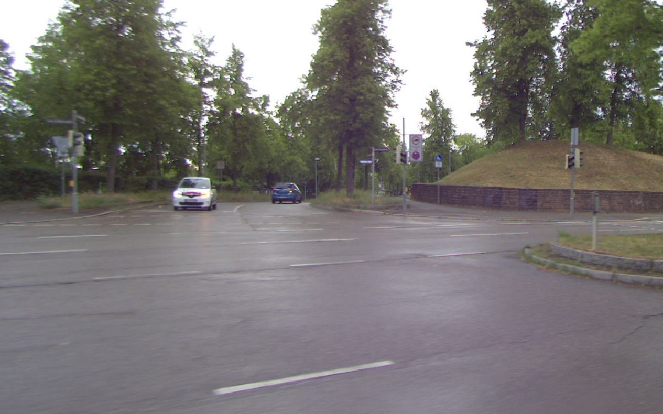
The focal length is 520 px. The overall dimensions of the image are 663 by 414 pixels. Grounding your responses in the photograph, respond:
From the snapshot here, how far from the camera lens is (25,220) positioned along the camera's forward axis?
16.0 metres

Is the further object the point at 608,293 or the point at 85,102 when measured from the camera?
the point at 85,102

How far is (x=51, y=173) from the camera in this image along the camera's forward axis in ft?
100.0

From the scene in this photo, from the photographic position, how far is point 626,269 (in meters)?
7.83

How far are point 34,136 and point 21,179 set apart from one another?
13.0ft

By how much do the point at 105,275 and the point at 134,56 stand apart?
2003 centimetres

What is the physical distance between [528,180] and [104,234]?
2285cm

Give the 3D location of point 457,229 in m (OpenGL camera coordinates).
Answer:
(3.86, -0.67, -15.43)

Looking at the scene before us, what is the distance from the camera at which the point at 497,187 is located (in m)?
27.3

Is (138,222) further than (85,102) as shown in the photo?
No

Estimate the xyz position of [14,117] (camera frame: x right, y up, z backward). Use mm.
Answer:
(-15492, 4287, -27576)

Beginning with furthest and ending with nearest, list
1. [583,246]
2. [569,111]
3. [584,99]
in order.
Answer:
1. [569,111]
2. [584,99]
3. [583,246]

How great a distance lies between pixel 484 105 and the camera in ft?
122

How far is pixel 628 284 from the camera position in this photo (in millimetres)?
7454

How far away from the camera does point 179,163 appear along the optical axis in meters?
47.8

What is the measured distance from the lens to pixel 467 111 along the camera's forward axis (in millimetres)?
38525

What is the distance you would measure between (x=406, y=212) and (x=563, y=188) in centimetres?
965

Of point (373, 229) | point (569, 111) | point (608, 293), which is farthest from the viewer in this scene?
point (569, 111)

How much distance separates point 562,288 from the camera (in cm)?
689

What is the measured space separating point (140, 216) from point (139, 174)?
985 inches

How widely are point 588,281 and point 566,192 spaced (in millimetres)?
20646

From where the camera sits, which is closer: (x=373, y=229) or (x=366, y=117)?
(x=373, y=229)

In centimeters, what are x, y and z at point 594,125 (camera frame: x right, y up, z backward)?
(1779, 530, -3294)
